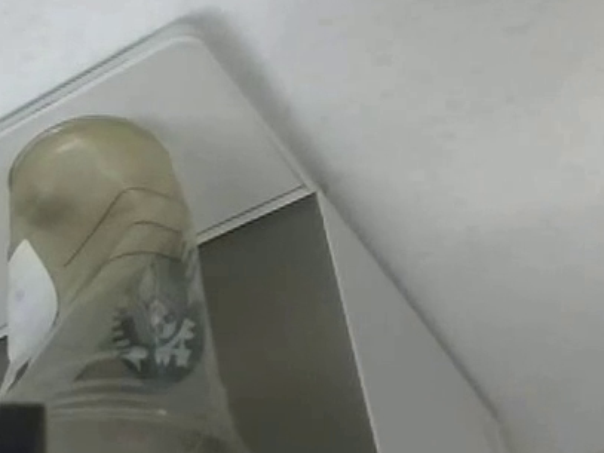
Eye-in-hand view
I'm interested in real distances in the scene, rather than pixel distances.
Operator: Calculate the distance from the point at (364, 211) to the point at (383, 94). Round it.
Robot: Around 0.07 meters.
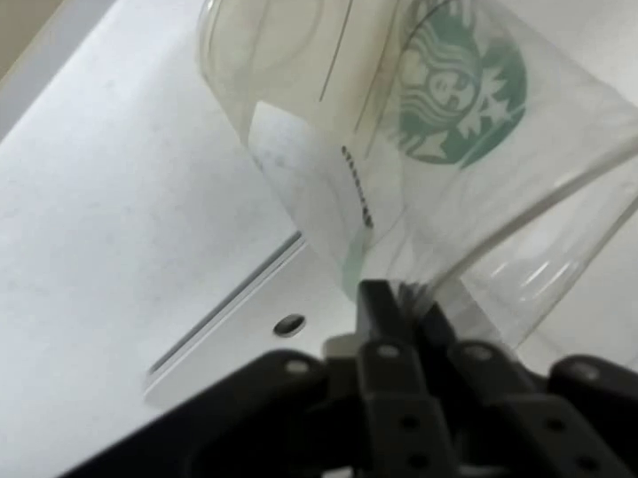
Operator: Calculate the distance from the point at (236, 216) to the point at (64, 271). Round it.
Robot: Around 0.09 meters.
